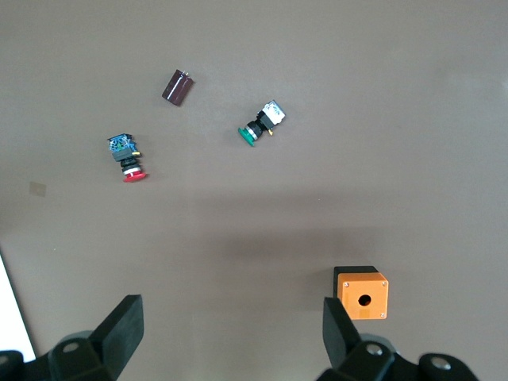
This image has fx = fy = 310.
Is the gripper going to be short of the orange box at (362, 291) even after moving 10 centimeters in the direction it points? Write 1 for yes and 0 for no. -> 1
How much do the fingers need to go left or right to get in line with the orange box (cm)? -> right by 19.2 centimeters
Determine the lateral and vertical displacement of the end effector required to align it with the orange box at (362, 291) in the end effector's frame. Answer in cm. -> right by 19.2 centimeters / down by 14.8 centimeters
